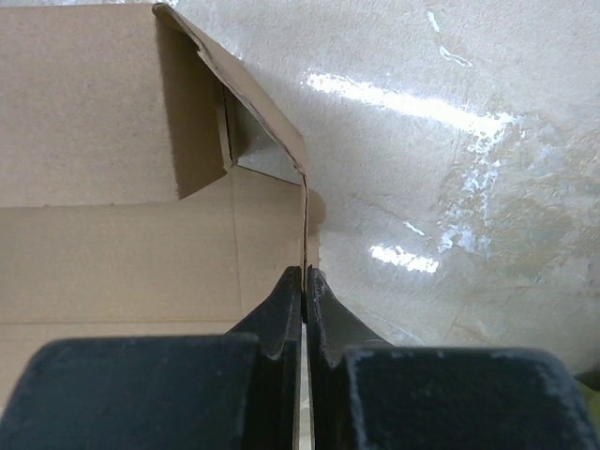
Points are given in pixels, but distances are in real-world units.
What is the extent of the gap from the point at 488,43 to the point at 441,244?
0.326 feet

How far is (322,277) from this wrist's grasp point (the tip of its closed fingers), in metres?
0.020

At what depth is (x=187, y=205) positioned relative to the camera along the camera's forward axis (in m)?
0.198

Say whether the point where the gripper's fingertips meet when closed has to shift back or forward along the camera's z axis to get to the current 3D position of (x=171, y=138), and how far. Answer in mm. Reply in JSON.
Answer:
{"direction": "back", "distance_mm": 49}

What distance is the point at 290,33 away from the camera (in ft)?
0.566

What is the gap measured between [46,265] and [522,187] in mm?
265

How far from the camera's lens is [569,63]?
0.170 meters

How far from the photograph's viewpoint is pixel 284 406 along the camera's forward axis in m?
0.058

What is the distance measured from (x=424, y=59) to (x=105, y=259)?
0.650ft

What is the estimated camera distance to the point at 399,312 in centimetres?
21.0

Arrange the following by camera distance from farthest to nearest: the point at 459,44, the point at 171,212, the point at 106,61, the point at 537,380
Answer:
1. the point at 171,212
2. the point at 459,44
3. the point at 106,61
4. the point at 537,380

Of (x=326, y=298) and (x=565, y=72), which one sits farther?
(x=565, y=72)

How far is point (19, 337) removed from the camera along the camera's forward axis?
221 mm

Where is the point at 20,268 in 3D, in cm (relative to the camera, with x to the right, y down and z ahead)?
(-16.6, 2.2, 21.0)

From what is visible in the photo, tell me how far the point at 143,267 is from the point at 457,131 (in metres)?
0.183

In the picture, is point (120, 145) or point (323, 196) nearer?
point (120, 145)

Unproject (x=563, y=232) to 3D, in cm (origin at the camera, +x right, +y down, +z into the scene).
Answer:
(13.5, 0.1, 19.3)

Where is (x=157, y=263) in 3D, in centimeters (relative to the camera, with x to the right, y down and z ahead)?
(-8.4, 1.9, 20.6)

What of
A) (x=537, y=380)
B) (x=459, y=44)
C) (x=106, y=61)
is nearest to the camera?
(x=537, y=380)

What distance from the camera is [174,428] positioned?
29mm

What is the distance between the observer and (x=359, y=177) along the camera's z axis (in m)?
0.190

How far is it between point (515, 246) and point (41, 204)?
20.9cm

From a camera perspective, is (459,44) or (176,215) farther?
(176,215)

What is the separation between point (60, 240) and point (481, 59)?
0.786 feet

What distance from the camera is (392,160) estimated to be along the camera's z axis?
0.187m

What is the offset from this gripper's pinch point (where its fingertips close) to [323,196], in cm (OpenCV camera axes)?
(1.0, -3.6, 4.4)

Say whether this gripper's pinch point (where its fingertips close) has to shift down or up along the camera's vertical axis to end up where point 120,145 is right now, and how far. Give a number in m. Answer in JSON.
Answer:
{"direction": "up", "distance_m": 0.041}
